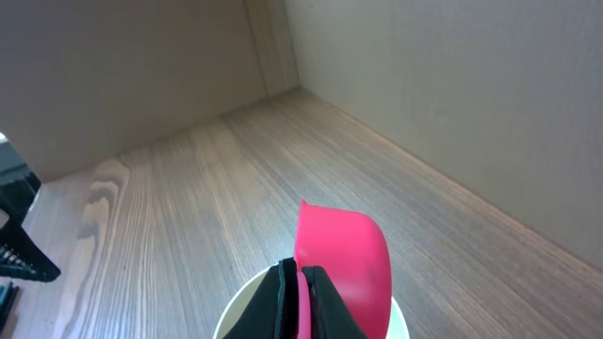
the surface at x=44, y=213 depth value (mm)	697
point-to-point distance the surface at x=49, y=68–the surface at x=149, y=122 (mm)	241
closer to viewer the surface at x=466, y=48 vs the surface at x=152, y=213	surface at x=466, y=48
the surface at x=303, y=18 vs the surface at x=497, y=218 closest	surface at x=497, y=218
